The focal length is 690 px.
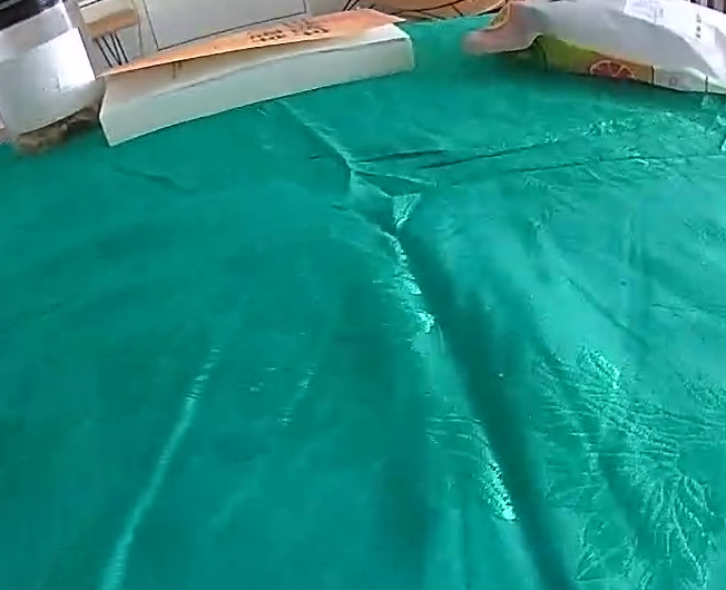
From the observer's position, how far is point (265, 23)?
265.2 cm

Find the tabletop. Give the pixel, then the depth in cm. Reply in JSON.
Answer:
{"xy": [440, 411], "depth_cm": 18.9}

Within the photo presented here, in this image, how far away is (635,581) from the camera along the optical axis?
13.7 centimetres

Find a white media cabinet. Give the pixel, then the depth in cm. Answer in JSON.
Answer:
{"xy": [217, 5], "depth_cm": 256.3}

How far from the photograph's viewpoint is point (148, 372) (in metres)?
0.22

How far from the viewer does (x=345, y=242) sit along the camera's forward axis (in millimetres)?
269

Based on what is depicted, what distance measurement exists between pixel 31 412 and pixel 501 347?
15.9cm

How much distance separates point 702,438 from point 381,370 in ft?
0.31

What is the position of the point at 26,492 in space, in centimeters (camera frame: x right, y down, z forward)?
(-10.4, 5.5, 18.6)

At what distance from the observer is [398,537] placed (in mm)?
156

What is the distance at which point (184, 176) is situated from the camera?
0.35m

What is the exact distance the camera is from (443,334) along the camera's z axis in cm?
21.5

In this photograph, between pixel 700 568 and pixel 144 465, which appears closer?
pixel 700 568

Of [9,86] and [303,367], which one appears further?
[9,86]

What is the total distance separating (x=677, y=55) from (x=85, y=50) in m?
0.39

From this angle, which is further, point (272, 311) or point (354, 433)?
point (272, 311)

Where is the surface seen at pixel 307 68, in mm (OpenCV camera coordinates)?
(-34, -152, 434)

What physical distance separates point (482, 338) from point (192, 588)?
114 mm

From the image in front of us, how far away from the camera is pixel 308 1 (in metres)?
2.66
